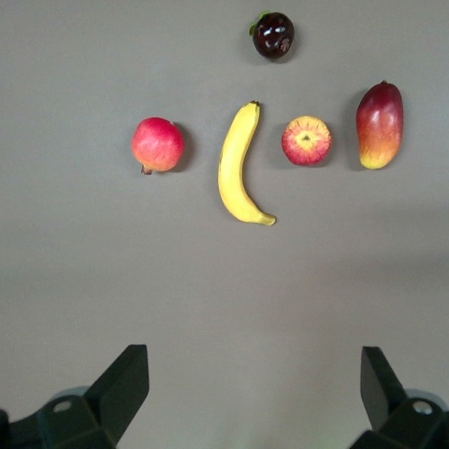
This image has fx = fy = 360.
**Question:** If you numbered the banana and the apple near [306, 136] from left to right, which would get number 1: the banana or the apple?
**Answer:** the banana

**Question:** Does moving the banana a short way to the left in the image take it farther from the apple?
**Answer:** yes

